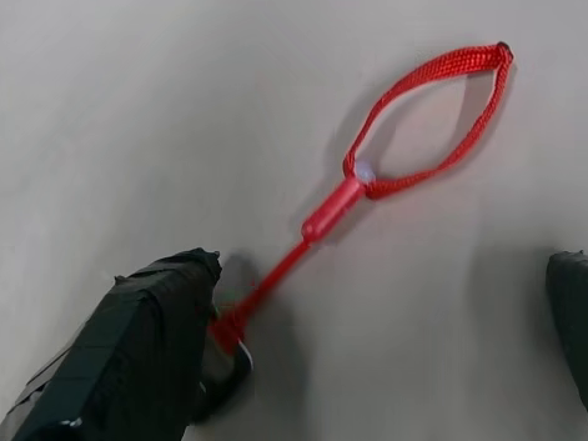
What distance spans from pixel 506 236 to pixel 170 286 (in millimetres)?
70

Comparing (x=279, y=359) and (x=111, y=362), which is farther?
(x=279, y=359)

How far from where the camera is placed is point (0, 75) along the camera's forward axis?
0.156 m

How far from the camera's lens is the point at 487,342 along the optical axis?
0.095 metres

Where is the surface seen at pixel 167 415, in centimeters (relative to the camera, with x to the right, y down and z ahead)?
(-1.9, 3.0, 7.5)

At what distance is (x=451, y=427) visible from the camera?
0.292ft

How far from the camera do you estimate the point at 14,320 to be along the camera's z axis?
0.380ft

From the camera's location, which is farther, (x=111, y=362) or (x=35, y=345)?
(x=35, y=345)

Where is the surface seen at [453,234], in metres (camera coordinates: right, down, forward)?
(0.035, 0.003, 0.105)

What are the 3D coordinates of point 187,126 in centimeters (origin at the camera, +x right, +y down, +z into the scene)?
(-2.8, -2.5, 13.2)

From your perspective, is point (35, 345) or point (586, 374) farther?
point (35, 345)

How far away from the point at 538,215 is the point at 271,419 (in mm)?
70

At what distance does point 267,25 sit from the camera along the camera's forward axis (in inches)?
5.65

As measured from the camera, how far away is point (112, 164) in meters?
0.132

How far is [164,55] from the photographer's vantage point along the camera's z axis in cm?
14.6

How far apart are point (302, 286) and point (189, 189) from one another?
0.040 meters

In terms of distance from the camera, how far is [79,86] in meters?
0.147

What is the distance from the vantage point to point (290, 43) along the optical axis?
13.8cm

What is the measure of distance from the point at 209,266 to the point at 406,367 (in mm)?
43

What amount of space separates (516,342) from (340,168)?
54mm
